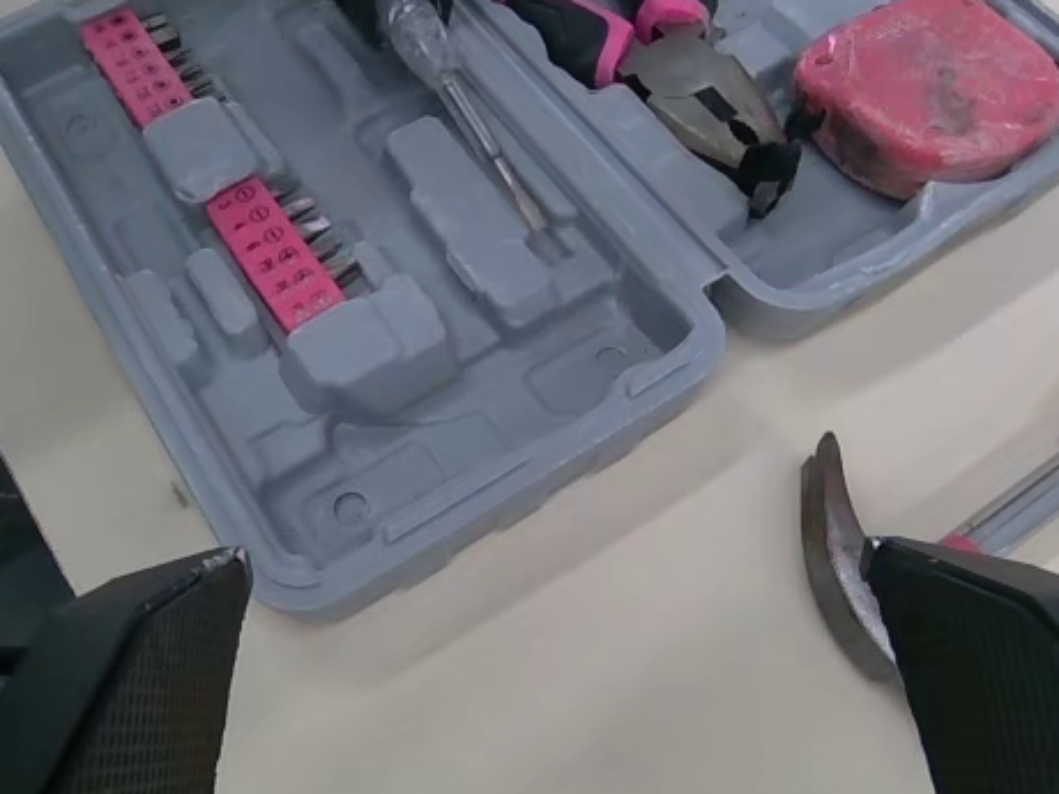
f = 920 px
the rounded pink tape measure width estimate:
6.0cm.
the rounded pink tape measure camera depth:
22.4cm.
